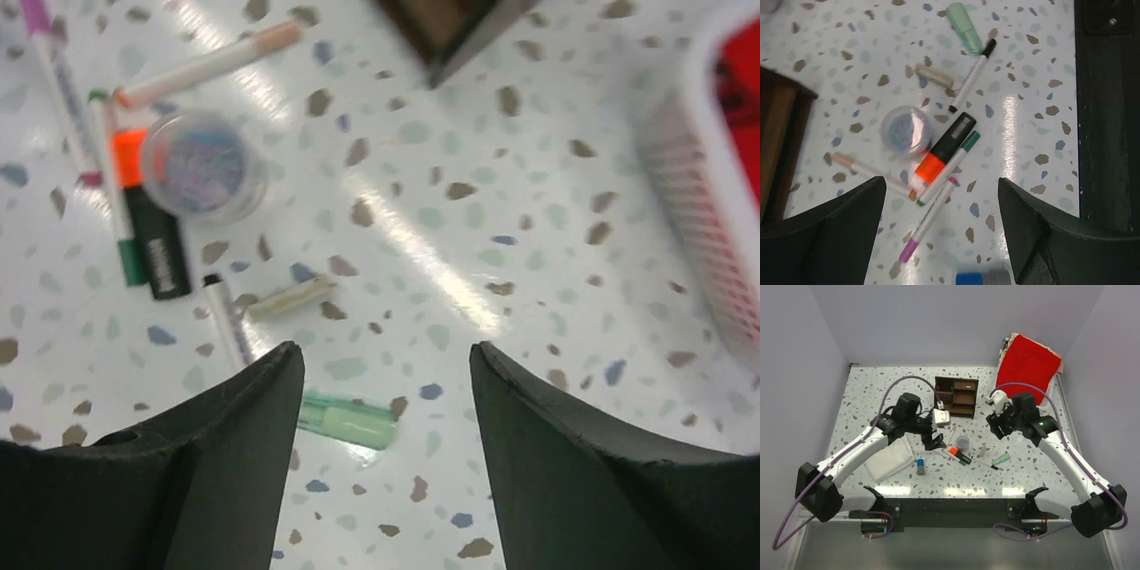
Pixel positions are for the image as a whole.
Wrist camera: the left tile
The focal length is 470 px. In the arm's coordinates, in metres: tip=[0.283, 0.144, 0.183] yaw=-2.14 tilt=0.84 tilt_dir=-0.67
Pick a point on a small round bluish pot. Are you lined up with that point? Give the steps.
Small round bluish pot: at (196, 166)
Spot straight below the gripper: (361, 308)
Error right in the image ≈ -0.096 m
Error up in the image ≈ 0.086 m
Image right, in the arm's axes = (cos(yaw), sin(yaw)) = (cos(-2.14), sin(-2.14)) = (-0.539, -0.842)
Image up, in the arm's axes = (-sin(yaw), cos(yaw)) = (0.842, -0.539)
Move = error right · image right + error up · image up = -0.096 · (-0.539, -0.842) + 0.086 · (0.842, -0.539) = (0.124, 0.034) m
Target = tip + move = (0.283, 0.144) + (0.124, 0.034) = (0.407, 0.178) m
Distance to move = √(0.124² + 0.034²) = 0.129 m
Lined up (within 0.02 m)? 0.129 ≥ 0.02, so no
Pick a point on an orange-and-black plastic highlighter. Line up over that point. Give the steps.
Orange-and-black plastic highlighter: at (146, 214)
Spot straight below the gripper: (361, 308)
Error right in the image ≈ -0.133 m
Error up in the image ≈ 0.061 m
Image right, in the arm's axes = (cos(yaw), sin(yaw)) = (cos(-2.14), sin(-2.14)) = (-0.539, -0.842)
Image up, in the arm's axes = (-sin(yaw), cos(yaw)) = (0.842, -0.539)
Move = error right · image right + error up · image up = -0.133 · (-0.539, -0.842) + 0.061 · (0.842, -0.539) = (0.123, 0.079) m
Target = tip + move = (0.283, 0.144) + (0.123, 0.079) = (0.406, 0.223) m
Distance to move = √(0.123² + 0.079²) = 0.146 m
Lined up to begin with (within 0.02 m)? 0.146 ≥ 0.02, so no
